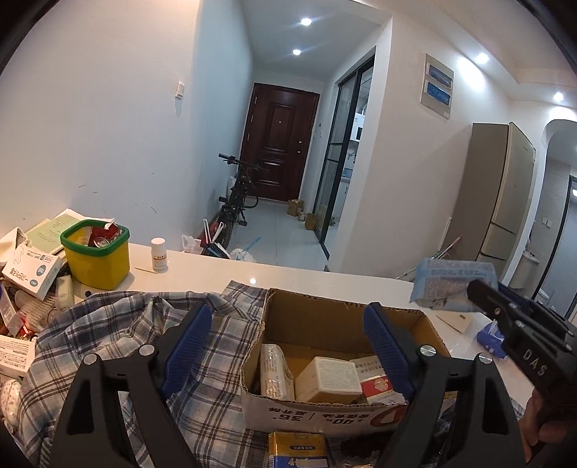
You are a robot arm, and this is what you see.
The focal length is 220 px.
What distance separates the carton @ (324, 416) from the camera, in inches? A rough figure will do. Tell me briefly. Relative to the camera, the carton @ (324, 416) sits at a depth of 5 in.
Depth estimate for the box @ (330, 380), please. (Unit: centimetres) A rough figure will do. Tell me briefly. Seen from the camera, the box @ (330, 380) lies at a depth of 18 cm.
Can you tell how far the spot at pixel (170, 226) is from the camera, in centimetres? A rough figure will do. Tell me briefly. Measured from the camera, the spot at pixel (170, 226) is 132 cm away.
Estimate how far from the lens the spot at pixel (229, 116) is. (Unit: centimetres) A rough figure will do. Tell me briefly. From the lens, the spot at pixel (229, 116) is about 233 cm away.
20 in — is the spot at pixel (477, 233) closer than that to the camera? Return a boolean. False
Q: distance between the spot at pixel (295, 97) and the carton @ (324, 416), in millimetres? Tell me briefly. The straight-line distance between the spot at pixel (295, 97) and the carton @ (324, 416) is 4248 mm.
